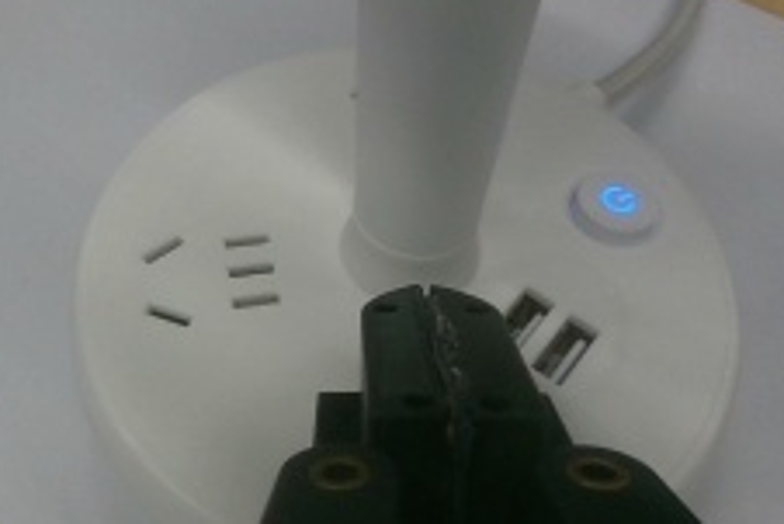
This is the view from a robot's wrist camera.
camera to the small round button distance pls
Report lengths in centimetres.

13.8 cm

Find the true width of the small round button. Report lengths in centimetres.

1.5 cm

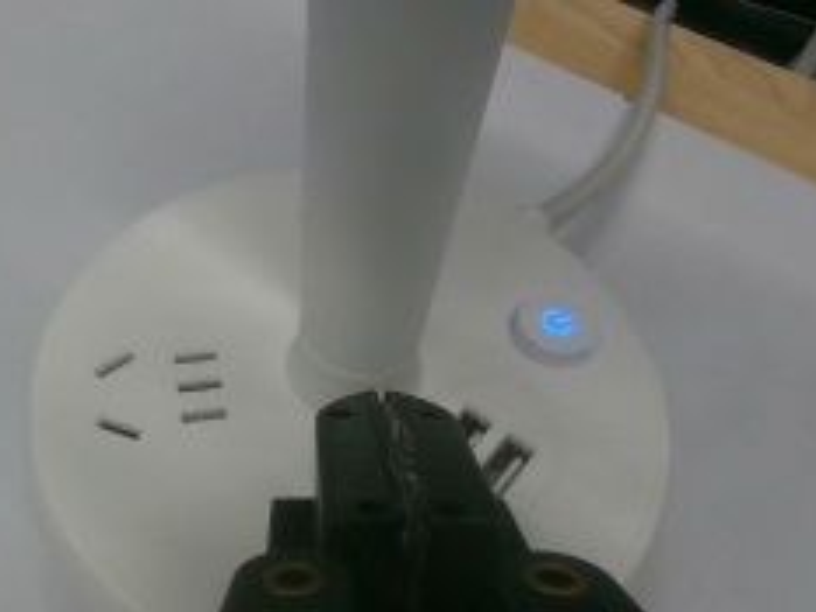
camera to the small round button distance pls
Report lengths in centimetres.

14.4 cm

